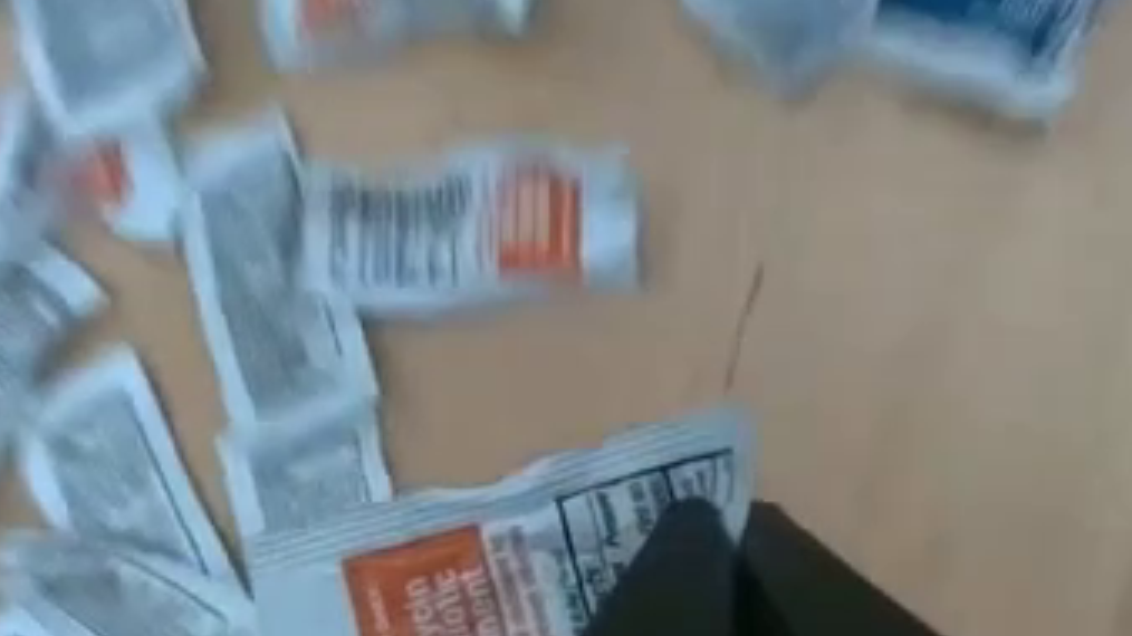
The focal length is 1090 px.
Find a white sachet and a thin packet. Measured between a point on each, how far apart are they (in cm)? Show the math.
White sachet: at (152, 620), depth ≈ 20.6 cm
Thin packet: at (504, 225), depth ≈ 19.9 cm
Gap in the image plane ≈ 10.0 cm
Depth gap = 20.6 − 19.9 = 0.7 cm
Straight-line distance = √(gap in the image plane² + depth gap²) = √(10.0² + 0.7²) = 10.0 cm
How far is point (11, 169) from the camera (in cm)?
21.3
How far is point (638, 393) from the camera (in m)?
0.194
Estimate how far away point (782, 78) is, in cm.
19.3
